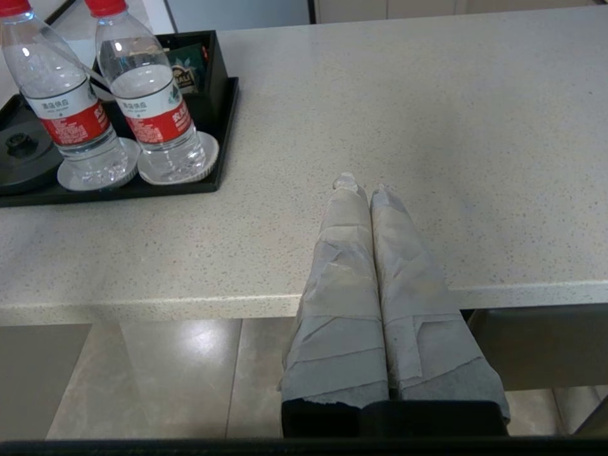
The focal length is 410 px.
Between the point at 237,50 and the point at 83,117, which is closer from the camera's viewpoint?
the point at 83,117

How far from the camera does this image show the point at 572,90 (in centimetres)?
55.2

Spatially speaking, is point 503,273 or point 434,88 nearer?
point 503,273

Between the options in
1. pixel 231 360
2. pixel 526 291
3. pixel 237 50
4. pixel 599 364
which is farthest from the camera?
pixel 231 360

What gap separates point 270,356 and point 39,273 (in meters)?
0.865

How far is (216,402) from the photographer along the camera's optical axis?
113.9 cm

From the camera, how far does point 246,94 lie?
60.2 cm

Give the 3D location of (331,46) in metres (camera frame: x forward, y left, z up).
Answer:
(0.665, -0.046, 0.298)

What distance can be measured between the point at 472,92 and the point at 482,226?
251 mm

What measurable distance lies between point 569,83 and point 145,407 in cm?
123.7

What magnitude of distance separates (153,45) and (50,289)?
0.260m

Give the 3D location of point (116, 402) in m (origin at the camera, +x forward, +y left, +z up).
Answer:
(1.177, 0.524, -0.491)

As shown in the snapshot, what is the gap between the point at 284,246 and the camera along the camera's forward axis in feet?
1.361

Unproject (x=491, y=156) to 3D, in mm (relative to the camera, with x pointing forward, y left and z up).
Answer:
(480, -228, 87)

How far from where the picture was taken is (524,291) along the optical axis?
36.7 centimetres

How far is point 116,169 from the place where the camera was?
485 millimetres

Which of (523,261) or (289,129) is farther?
(289,129)

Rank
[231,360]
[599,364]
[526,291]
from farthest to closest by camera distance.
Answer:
[231,360] > [599,364] > [526,291]

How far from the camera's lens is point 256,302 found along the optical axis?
387 mm

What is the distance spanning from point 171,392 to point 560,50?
1216 millimetres

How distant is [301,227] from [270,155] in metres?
0.124

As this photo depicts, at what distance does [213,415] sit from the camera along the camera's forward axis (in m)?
1.118

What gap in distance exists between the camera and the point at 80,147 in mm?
473
